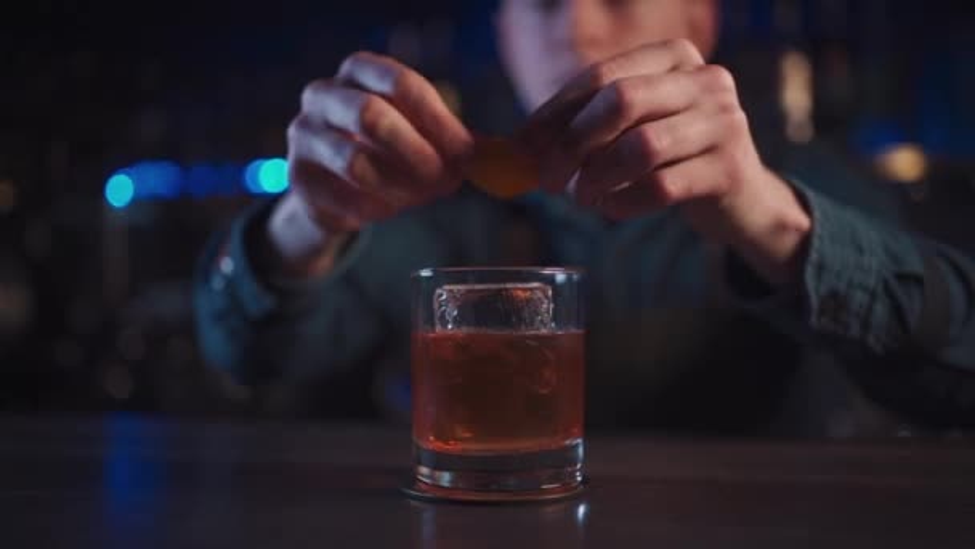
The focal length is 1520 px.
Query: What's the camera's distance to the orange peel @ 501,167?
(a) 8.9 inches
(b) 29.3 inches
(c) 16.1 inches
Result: (b) 29.3 inches
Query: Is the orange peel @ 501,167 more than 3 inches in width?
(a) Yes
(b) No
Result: (b) No
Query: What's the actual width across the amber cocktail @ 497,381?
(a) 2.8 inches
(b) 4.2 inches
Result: (a) 2.8 inches
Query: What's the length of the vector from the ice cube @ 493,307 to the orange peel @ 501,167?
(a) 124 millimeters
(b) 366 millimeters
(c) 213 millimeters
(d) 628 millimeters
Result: (a) 124 millimeters
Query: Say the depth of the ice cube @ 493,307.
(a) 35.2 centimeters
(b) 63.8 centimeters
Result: (b) 63.8 centimeters
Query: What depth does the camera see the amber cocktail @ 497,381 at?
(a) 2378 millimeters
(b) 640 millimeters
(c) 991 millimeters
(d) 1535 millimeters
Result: (b) 640 millimeters
